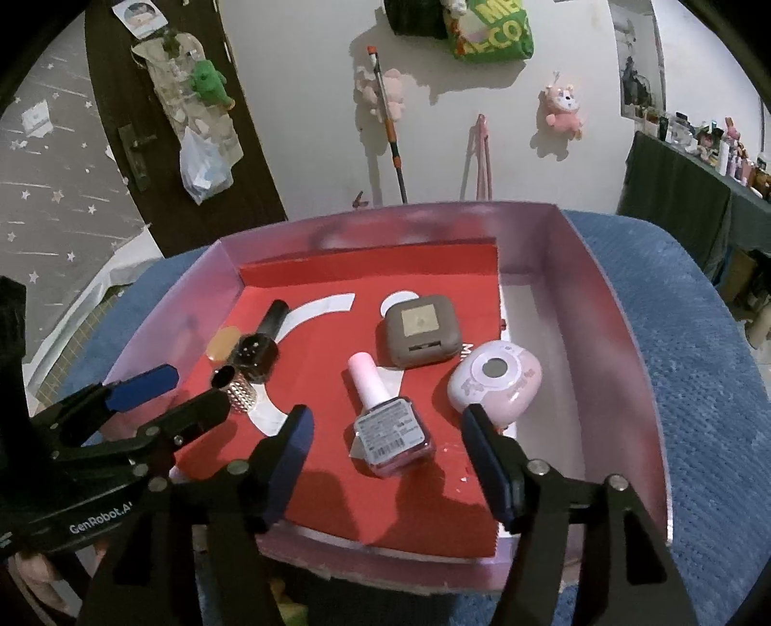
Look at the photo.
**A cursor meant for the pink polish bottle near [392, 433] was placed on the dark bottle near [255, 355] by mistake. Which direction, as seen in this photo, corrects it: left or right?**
right

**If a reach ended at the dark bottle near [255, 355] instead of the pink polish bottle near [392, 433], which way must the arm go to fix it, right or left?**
right

